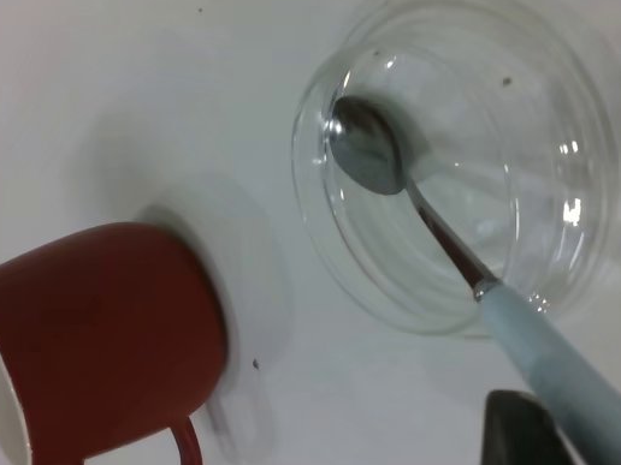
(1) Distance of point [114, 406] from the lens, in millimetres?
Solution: 272
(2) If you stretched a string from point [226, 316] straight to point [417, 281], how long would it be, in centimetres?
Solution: 11.2
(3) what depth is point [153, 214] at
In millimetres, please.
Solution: 325
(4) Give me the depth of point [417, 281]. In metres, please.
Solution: 0.213
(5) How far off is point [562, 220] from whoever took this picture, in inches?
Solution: 6.8
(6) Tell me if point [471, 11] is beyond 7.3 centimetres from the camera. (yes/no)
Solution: yes
